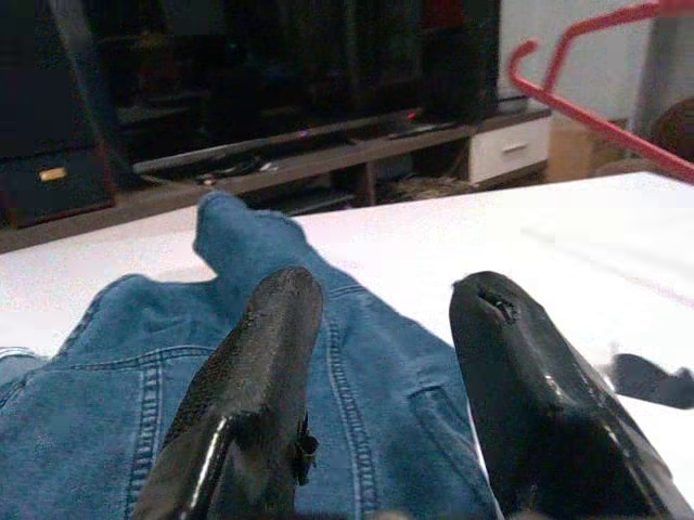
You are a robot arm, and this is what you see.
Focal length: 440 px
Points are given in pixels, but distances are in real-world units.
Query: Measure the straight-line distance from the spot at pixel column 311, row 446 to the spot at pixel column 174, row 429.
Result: A string stretched from the spot at pixel column 311, row 446 to the spot at pixel column 174, row 429 would measure 3.3 centimeters.
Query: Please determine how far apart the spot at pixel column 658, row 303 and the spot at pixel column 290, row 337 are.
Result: Taking depth into account, the spot at pixel column 658, row 303 and the spot at pixel column 290, row 337 are 30.7 centimeters apart.
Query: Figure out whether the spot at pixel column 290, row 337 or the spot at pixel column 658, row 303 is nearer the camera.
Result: Weighing the spot at pixel column 658, row 303 against the spot at pixel column 290, row 337 for camera distance, the nearer is the spot at pixel column 290, row 337.
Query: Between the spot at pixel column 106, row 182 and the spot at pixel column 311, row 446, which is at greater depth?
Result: Between the spot at pixel column 106, row 182 and the spot at pixel column 311, row 446, the more distant from the lens is the spot at pixel column 106, row 182.
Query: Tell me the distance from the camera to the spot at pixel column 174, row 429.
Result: Looking through the camera, the spot at pixel column 174, row 429 is about 6.0 centimeters away.
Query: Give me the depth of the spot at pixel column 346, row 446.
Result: The scene depth at the spot at pixel column 346, row 446 is 20.0 centimeters.
